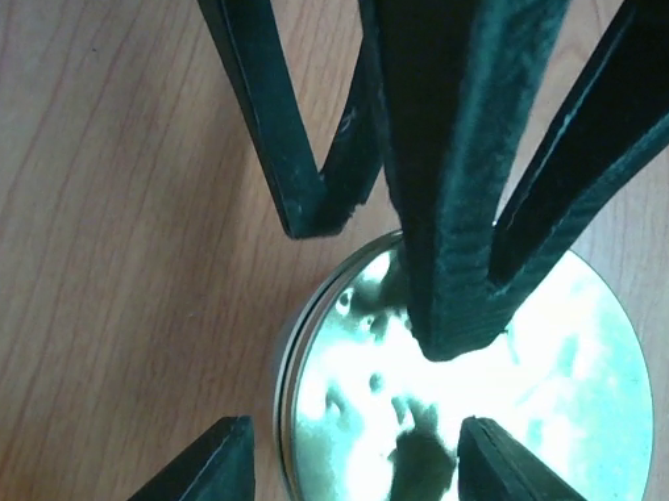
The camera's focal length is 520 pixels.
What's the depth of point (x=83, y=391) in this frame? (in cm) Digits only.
15.1
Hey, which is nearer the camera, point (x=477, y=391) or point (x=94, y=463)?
point (x=477, y=391)
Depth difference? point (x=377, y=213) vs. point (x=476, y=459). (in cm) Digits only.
9.4
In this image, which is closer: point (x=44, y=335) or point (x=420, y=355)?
point (x=420, y=355)
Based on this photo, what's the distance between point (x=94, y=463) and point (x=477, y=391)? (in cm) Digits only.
11.4
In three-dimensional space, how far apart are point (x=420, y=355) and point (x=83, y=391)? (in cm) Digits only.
10.6
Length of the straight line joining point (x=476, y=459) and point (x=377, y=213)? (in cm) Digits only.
10.5
